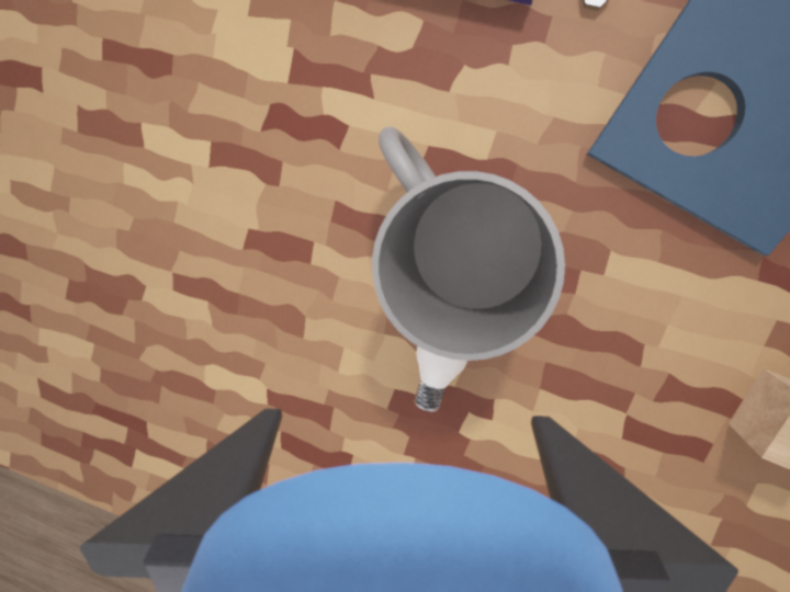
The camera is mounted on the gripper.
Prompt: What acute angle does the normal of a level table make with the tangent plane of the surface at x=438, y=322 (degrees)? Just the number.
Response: 0

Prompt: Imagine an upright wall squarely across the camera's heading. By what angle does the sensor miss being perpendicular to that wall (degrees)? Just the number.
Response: 18

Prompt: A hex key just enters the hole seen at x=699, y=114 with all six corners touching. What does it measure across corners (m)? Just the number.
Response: 0.041

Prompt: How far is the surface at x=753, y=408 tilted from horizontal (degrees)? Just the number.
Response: 90

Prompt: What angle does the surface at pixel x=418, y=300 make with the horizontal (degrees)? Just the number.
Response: 90

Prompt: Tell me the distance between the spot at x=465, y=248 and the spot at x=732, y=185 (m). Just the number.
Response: 0.142

